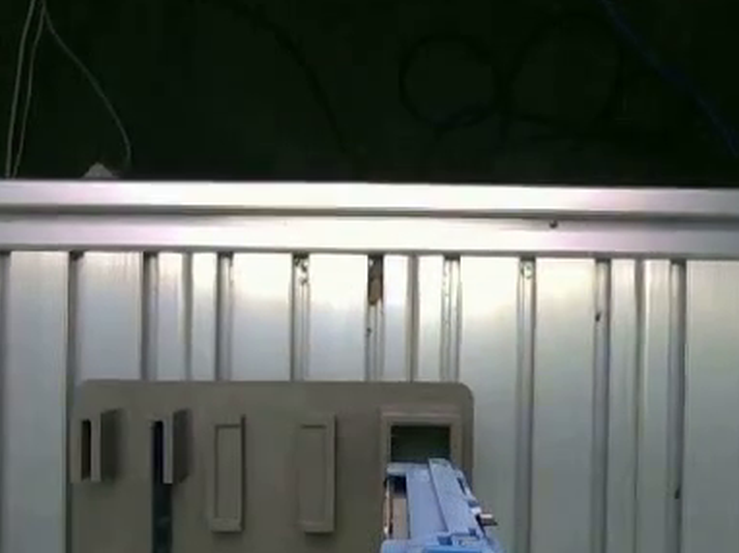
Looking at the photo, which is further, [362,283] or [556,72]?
[556,72]

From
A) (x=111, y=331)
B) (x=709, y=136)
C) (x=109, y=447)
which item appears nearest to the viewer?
(x=109, y=447)

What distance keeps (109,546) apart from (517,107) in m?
1.034

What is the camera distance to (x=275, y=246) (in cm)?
41.3

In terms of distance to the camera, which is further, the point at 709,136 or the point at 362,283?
the point at 709,136

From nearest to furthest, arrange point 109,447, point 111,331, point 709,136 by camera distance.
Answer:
point 109,447
point 111,331
point 709,136

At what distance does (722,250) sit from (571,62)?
0.936m

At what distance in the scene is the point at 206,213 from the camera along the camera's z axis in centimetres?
41.8

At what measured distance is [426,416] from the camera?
1.179 ft

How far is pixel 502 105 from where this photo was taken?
1266 millimetres

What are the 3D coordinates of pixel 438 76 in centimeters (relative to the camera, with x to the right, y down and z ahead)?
(11.2, -32.1, 127.4)

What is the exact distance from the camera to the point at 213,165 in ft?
4.215

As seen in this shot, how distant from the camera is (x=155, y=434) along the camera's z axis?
37.4 cm

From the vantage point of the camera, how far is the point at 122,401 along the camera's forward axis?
399mm

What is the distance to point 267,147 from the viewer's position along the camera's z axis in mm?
1281

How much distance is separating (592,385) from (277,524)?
181 mm

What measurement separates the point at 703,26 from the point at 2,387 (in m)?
1.217

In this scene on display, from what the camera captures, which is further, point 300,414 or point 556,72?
point 556,72

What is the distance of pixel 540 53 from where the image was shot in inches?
49.96

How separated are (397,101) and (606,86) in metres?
0.338

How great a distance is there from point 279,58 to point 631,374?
1019 millimetres

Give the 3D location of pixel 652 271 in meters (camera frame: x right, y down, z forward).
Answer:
(0.150, -0.002, 0.404)

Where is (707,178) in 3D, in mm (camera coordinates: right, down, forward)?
(547, -157, 1244)
